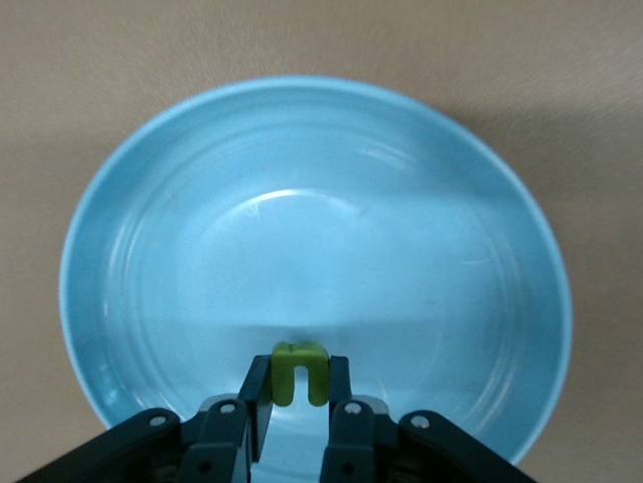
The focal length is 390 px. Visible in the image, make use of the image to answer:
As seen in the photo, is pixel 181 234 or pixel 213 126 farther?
pixel 181 234

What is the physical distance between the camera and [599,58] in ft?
0.45

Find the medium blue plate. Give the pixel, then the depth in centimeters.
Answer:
(201, 231), 16.7 centimeters

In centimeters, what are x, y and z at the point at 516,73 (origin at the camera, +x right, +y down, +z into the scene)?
(7.1, -6.1, 14.2)

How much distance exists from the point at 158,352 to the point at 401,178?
136 mm

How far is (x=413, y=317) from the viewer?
167 mm

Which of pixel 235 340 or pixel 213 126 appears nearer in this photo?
pixel 213 126

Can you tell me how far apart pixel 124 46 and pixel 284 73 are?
6.4 centimetres

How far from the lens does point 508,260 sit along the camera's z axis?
0.487 ft

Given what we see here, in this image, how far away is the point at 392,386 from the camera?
0.18 meters

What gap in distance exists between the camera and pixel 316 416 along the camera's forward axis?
188mm

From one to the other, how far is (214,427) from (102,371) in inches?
3.68

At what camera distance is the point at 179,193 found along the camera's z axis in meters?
0.16

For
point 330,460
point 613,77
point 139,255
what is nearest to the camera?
point 330,460

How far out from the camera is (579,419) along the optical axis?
178 mm

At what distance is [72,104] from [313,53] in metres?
0.10

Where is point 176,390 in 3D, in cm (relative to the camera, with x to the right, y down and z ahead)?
(-7.0, 7.2, 18.8)

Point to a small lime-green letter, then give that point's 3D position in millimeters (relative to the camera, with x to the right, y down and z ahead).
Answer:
(285,379), at (-14, 53, 149)

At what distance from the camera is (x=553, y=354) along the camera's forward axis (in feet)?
0.47
